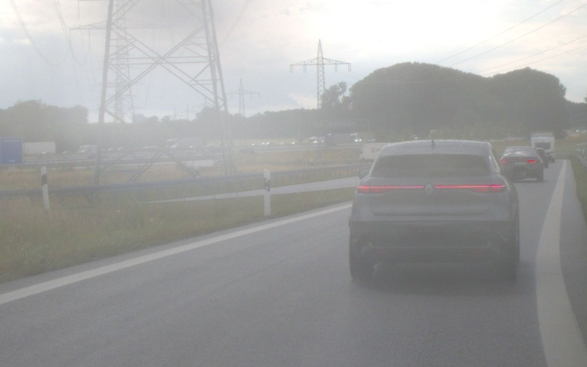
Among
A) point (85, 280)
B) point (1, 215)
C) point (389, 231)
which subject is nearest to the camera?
point (389, 231)

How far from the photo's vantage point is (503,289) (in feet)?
48.1

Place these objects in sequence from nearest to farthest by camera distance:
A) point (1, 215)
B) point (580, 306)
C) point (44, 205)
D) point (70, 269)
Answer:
point (580, 306), point (70, 269), point (1, 215), point (44, 205)

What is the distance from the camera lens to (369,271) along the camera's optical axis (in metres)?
14.8

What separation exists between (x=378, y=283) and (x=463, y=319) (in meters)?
0.90

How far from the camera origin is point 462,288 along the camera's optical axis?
48.2 ft

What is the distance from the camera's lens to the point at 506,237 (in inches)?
576

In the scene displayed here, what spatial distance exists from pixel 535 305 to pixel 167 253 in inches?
279

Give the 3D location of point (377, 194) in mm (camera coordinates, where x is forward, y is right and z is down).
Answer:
(14792, 826, 112)

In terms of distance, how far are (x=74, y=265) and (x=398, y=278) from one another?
5.41 meters

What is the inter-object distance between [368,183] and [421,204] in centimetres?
56

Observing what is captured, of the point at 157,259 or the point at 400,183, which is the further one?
the point at 157,259

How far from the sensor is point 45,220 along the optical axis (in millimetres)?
29132

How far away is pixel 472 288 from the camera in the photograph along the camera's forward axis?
14.7 meters

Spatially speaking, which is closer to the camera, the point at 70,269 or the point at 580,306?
the point at 580,306

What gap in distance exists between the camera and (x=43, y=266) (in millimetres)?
18352

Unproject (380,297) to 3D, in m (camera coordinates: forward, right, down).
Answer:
(14.81, 0.85, 1.12)

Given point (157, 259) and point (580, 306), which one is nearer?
point (580, 306)

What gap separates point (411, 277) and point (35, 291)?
12.2 feet

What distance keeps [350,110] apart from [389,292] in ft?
5.99

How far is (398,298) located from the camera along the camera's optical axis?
14.8m

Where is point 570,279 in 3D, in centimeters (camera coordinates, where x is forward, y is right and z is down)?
(1646, 303, 105)

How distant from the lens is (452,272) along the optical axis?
14707 millimetres
